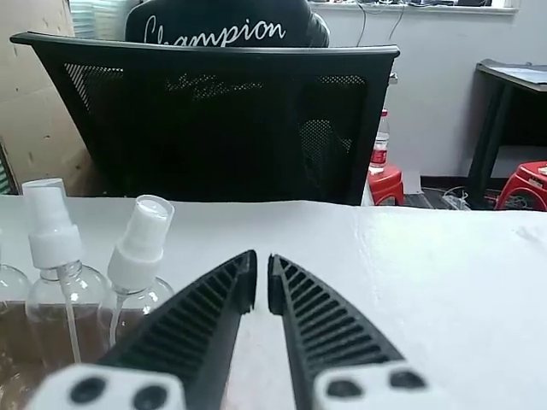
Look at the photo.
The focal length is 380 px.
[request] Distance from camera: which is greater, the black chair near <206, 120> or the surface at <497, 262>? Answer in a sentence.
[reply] Between the black chair near <206, 120> and the surface at <497, 262>, the one lying at greater depth is the black chair near <206, 120>.
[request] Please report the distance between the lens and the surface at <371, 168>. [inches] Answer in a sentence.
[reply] The estimated depth of the surface at <371, 168> from the camera is 54.3 inches.
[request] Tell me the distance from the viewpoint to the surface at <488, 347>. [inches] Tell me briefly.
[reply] The surface at <488, 347> sits 11.5 inches from the camera.
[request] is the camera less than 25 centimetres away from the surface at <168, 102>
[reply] no
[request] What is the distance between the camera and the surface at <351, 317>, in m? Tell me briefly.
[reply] The depth of the surface at <351, 317> is 0.101 metres.
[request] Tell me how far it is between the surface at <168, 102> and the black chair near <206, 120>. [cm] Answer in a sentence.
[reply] The distance separating the surface at <168, 102> and the black chair near <206, 120> is roughly 5.2 centimetres.
